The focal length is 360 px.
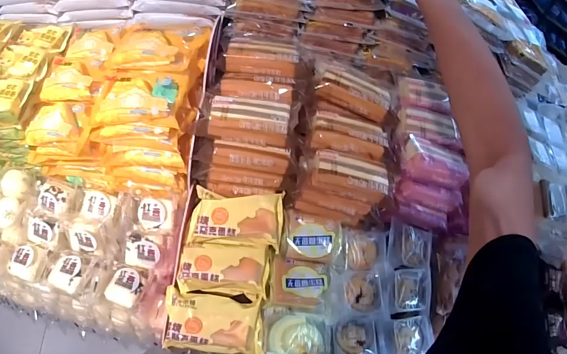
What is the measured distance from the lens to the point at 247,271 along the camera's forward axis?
1.689 feet

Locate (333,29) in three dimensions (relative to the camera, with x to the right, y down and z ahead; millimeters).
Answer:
(92, -245, 571)

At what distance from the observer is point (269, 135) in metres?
0.505

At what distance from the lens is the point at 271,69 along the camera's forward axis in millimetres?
554

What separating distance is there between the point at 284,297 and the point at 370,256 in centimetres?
17.9

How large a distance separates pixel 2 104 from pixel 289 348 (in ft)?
1.867

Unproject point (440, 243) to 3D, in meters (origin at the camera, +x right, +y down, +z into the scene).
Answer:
(0.302, 0.114, 0.634)

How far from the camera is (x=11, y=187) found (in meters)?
0.528

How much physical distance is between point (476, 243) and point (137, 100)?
17.51 inches

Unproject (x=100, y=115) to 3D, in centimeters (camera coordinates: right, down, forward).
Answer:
(-25.5, -9.3, 46.5)

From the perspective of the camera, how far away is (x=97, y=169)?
549 millimetres

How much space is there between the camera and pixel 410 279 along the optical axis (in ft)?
1.853

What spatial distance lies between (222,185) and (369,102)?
0.872 ft

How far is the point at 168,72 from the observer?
501 mm

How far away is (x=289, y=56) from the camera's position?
54.5cm

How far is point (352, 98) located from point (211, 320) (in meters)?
0.388

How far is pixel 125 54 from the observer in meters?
0.493

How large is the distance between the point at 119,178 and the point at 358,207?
396mm
